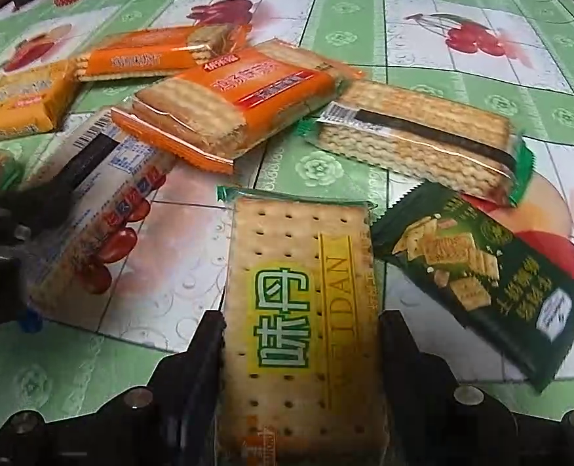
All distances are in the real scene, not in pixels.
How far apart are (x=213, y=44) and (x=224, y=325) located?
0.17 metres

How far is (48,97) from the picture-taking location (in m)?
0.22

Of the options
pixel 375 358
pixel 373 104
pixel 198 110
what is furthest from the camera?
pixel 373 104

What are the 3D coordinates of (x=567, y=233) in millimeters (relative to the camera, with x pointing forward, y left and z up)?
(155, -130, -2)

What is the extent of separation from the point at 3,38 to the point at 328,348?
0.52 metres

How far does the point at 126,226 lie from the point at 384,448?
13.9cm

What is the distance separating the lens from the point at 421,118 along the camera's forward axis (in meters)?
0.17

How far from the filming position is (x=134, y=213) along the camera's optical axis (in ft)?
0.58

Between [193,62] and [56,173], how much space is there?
10.5 cm

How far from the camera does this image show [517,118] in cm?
20.3

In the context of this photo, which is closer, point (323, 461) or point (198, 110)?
point (323, 461)

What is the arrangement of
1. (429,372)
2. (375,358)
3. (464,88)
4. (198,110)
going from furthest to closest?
(464,88)
(198,110)
(375,358)
(429,372)

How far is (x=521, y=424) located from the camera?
67 mm

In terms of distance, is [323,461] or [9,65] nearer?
[323,461]

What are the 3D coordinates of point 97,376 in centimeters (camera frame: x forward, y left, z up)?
(13.3, 7.1, -5.5)

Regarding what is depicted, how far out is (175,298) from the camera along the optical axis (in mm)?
152

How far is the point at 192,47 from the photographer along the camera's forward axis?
0.22 meters

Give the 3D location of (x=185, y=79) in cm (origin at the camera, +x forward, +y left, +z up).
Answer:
(18.0, 4.9, 7.3)

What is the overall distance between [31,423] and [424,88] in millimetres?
243

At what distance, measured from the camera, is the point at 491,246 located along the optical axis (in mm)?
144

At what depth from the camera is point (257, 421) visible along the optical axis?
9.4 centimetres

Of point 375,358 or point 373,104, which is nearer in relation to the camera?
point 375,358

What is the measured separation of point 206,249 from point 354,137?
8.2cm
